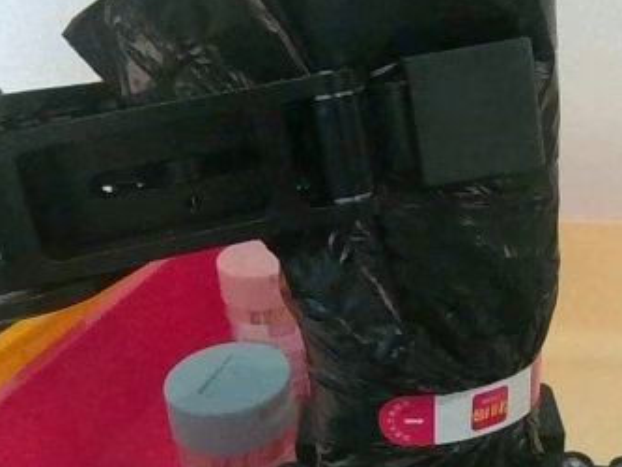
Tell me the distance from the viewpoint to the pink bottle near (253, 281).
369mm

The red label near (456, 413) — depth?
127mm

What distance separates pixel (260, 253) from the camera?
391mm

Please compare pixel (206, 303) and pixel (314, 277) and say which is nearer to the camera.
pixel (314, 277)

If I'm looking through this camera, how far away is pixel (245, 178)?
107mm

